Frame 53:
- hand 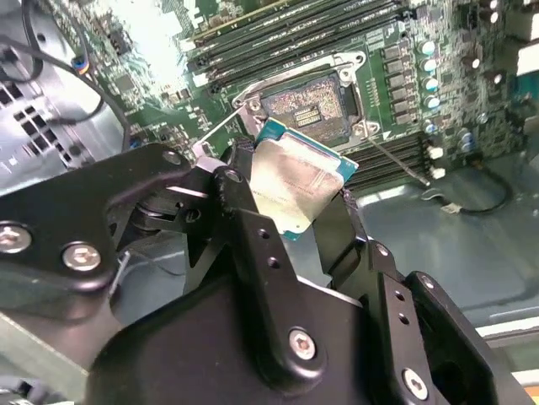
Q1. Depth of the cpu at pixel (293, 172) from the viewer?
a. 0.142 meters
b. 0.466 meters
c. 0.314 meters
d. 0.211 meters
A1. a

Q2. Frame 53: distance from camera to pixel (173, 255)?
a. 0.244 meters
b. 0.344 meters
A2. b

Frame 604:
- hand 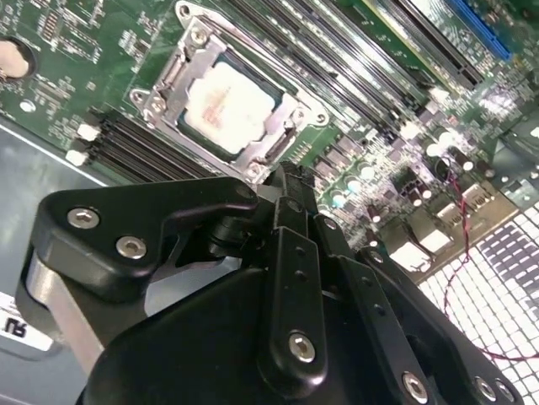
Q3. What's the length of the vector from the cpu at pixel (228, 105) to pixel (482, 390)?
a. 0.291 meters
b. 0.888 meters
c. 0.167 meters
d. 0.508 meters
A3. c

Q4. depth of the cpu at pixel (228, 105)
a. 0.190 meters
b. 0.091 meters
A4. a

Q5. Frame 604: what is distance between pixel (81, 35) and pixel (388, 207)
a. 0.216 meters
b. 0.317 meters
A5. a

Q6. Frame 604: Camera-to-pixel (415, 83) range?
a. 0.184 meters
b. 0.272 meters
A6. a

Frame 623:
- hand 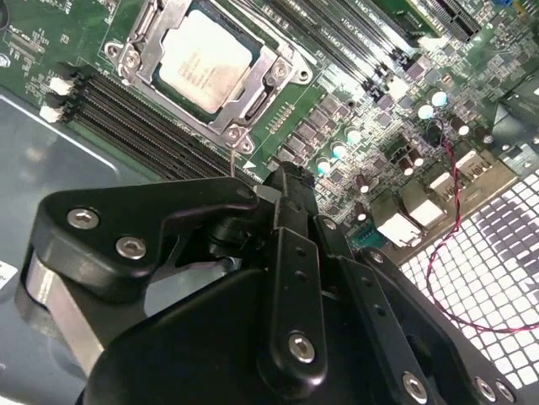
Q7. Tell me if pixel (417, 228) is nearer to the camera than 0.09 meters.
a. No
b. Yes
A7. a

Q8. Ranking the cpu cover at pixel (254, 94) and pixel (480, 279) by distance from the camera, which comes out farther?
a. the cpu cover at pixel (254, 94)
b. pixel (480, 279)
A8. a

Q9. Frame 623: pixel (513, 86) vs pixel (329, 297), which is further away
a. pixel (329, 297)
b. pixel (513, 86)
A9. b

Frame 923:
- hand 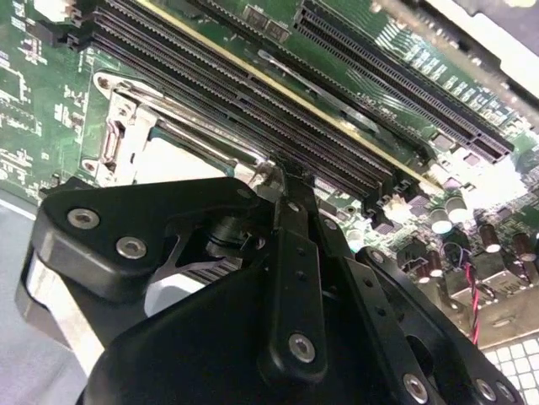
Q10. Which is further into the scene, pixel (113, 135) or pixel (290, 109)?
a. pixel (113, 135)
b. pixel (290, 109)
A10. a

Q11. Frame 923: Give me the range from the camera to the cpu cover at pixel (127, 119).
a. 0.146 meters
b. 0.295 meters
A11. a

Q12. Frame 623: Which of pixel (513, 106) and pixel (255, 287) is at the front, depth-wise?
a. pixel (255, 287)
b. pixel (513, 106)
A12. a

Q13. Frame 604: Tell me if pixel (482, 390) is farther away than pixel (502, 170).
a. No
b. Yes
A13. a

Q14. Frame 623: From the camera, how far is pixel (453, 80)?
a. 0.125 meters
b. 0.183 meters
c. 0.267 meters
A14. b

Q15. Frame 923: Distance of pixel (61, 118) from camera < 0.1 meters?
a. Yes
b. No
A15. b

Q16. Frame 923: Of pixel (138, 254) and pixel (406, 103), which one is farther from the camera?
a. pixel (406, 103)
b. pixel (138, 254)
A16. a

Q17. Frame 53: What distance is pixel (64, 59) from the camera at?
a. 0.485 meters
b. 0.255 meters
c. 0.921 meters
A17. b

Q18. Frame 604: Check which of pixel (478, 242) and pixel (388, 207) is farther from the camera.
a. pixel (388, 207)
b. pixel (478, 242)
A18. a

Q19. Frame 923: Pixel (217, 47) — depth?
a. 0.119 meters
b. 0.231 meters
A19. a

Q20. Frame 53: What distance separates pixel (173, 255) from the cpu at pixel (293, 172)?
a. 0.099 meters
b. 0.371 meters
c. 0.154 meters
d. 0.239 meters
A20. d

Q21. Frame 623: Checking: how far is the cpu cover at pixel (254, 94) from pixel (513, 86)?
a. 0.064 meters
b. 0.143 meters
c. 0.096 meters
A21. b

